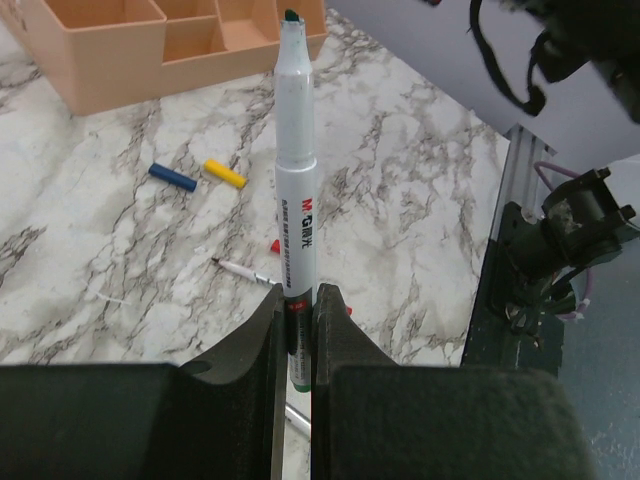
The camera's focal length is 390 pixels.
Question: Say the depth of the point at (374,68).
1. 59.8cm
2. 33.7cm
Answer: 1.

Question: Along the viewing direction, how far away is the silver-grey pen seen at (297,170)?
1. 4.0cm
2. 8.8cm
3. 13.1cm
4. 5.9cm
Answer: 2.

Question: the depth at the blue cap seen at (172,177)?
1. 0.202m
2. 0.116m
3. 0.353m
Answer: 3.

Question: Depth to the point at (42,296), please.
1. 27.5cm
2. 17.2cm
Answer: 1.

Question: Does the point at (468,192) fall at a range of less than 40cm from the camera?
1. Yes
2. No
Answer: 2.

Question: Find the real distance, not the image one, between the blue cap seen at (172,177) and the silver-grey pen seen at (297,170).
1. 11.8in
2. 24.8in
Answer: 1.

